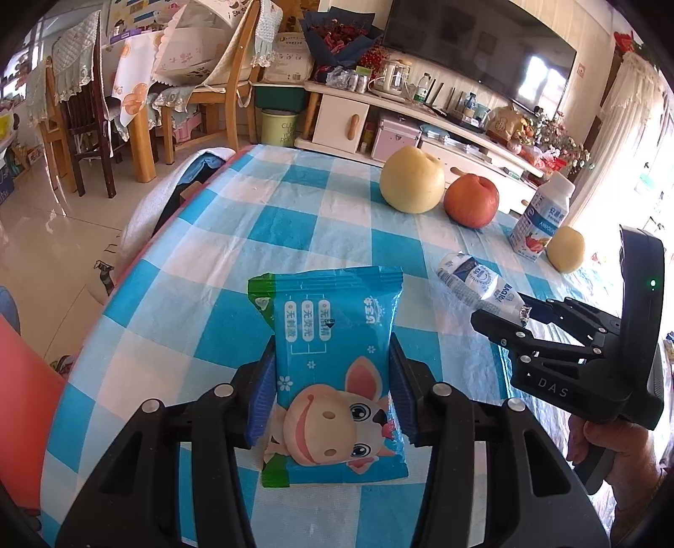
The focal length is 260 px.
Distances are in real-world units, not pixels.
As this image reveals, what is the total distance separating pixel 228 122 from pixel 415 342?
1274mm

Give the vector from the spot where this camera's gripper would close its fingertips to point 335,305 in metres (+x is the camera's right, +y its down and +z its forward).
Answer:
(0.001, -0.022, -0.023)

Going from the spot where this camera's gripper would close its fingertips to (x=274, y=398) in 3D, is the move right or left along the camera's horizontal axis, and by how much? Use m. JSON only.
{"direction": "left", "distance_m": 0.023}

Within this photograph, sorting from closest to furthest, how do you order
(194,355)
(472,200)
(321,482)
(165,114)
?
(321,482) < (194,355) < (472,200) < (165,114)

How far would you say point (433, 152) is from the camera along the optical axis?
117.0 cm

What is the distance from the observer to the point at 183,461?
9.4 cm

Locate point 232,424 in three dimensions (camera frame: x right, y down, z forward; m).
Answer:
(-0.030, 0.044, 0.064)

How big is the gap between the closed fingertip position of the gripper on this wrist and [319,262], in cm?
9.4

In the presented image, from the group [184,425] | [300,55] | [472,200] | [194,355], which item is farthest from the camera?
[300,55]

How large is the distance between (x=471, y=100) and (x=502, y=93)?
236 mm

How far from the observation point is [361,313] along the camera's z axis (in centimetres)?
10.7

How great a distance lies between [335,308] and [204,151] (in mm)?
277

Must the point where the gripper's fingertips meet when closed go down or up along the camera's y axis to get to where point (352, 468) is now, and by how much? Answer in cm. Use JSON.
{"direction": "down", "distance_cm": 4.8}

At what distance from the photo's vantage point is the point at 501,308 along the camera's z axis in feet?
0.57

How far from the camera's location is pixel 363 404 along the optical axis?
0.319 feet

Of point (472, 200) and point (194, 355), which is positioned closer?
point (194, 355)

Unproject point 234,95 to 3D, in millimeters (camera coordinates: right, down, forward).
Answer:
(-456, -830, 917)

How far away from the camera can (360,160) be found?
1.27 m

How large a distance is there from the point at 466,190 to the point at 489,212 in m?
0.04

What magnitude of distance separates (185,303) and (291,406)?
11.4cm

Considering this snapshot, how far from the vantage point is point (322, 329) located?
10.5cm

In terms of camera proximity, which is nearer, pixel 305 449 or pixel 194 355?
pixel 305 449

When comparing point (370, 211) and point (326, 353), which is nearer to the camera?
point (326, 353)

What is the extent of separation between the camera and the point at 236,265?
0.633 feet

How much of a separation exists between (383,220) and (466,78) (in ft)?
5.08

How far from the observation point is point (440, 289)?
0.22 meters

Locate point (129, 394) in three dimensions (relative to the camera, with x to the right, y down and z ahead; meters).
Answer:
(-0.123, 0.072, 0.107)
